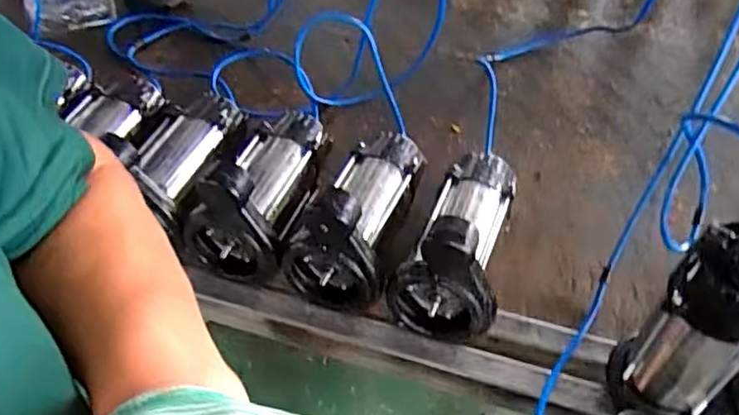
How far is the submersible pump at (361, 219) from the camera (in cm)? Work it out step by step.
Edge pixels: (386, 131), (325, 307)
Real span: about 22.5 cm
Apparent span = sqrt((386 - 325)^2 + (307 - 131)^2) = 186 px
Focal length: about 650 px
Depth = focal length * real span / apparent span = 650 * 22.5 / 186 = 78.6 cm
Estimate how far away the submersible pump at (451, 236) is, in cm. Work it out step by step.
Edge pixels: (469, 153), (438, 341)
Real span: about 22.2 cm
Apparent span = sqrt((469 - 438)^2 + (341 - 153)^2) = 191 px
Depth = focal length * real span / apparent span = 650 * 22.2 / 191 = 75.5 cm
